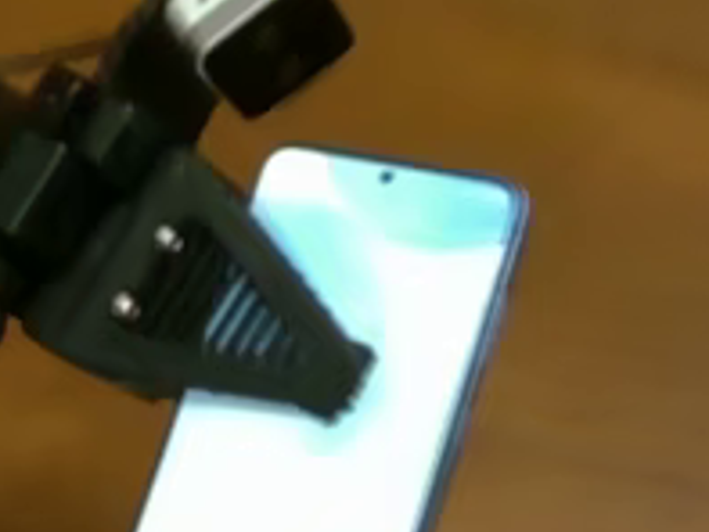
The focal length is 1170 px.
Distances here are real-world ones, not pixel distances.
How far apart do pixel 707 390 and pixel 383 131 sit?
0.258 m

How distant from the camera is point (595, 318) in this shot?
0.657 metres

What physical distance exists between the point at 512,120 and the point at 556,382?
0.194 metres

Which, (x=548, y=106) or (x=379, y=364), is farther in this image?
(x=548, y=106)

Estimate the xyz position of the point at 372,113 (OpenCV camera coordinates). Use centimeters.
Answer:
(0.9, -9.7, 76.8)

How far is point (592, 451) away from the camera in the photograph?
0.606 metres

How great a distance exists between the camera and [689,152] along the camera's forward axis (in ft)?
2.377

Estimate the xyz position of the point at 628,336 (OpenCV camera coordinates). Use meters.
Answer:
(0.144, 0.039, 0.648)

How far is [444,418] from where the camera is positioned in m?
0.276

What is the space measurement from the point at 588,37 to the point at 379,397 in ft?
1.811

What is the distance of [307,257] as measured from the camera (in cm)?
30.4

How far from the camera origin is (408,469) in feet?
0.902

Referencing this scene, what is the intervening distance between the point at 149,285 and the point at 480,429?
0.356 m

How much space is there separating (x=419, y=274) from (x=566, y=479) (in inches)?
13.21

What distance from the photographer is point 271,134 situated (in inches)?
30.17

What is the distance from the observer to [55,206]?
0.296 meters

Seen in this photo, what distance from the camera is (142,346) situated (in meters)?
0.293

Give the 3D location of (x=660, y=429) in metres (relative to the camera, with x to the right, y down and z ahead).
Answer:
(0.153, 0.084, 0.612)

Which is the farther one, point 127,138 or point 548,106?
point 548,106

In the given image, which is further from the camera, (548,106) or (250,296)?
(548,106)

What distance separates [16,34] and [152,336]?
2.069 ft
